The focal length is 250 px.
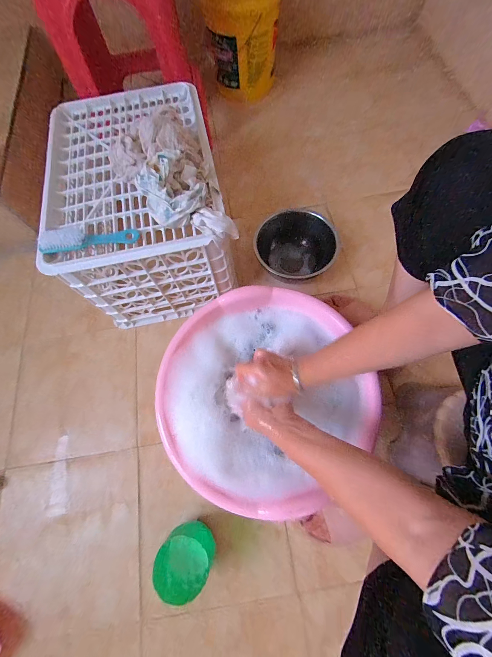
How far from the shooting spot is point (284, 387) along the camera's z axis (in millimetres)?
381

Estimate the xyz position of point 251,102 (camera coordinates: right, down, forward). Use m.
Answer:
(0.021, -0.928, 1.025)

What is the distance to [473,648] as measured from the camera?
0.16 metres

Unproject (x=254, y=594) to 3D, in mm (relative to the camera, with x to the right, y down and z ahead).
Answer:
(16, 505, 473)

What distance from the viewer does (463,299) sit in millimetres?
234

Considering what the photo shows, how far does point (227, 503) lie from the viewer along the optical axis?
0.38 metres

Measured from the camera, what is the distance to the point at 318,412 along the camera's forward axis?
1.498 feet

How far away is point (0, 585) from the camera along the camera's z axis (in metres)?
0.48

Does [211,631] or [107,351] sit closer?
[211,631]

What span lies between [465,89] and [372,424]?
132.2cm

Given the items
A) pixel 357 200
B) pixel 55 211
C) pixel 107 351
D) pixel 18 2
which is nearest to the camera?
pixel 55 211

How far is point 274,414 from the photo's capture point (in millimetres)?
375

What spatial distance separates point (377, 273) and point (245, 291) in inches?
15.83

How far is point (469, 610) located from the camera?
0.17 m

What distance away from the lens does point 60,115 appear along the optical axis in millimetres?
579

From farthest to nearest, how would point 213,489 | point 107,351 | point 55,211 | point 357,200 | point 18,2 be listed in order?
point 18,2 → point 357,200 → point 107,351 → point 55,211 → point 213,489

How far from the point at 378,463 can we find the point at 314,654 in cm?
45.8

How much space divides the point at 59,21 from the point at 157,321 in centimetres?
76.6

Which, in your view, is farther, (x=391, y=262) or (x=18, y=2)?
(x=18, y=2)

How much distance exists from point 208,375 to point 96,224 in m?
0.35

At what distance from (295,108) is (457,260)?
111.4 cm

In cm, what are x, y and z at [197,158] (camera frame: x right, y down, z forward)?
(-9.3, -32.3, 47.4)

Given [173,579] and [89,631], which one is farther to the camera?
[89,631]
